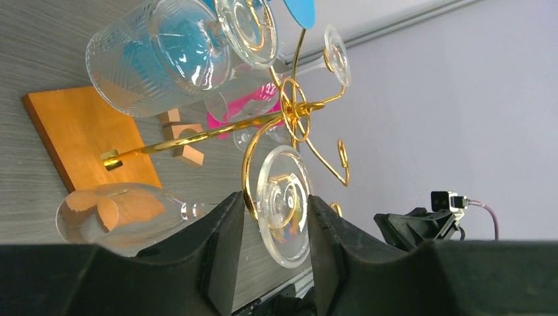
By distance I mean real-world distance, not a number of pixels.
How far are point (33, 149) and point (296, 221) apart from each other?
355 millimetres

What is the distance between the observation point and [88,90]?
1.279 ft

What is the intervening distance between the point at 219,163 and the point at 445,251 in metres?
0.61

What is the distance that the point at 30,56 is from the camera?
0.36 m

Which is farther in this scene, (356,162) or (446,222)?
(356,162)

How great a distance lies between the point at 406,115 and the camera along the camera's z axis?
87.2 centimetres

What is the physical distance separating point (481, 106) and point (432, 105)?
0.12m

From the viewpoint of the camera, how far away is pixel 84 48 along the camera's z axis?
41.6 centimetres

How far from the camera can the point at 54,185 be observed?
35.5 centimetres

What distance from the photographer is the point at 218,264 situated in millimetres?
83

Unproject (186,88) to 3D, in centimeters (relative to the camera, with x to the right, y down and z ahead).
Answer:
(-5.7, -4.4, 17.6)

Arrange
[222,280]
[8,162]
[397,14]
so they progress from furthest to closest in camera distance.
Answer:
[397,14]
[8,162]
[222,280]

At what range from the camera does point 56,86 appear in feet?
1.23

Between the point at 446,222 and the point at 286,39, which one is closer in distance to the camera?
the point at 446,222

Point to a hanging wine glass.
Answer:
(287, 227)

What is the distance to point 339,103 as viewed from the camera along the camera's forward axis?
98.2 cm

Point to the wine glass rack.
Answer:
(197, 135)

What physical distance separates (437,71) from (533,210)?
0.45 m

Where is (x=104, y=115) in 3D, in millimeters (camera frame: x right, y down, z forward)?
(-250, -62, 403)
